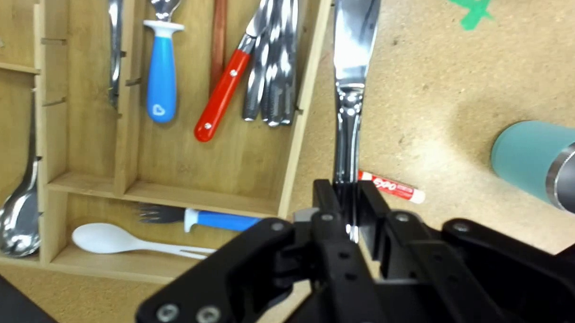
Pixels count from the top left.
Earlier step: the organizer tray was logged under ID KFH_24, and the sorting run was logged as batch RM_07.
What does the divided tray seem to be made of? It seems to be made of wood.
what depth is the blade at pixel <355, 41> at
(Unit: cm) 15.1
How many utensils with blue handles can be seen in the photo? Two
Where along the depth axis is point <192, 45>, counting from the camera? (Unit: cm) 29.9
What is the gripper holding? A shiny metal table knife
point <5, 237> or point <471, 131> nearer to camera point <5, 237>
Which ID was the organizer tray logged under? KFH_24
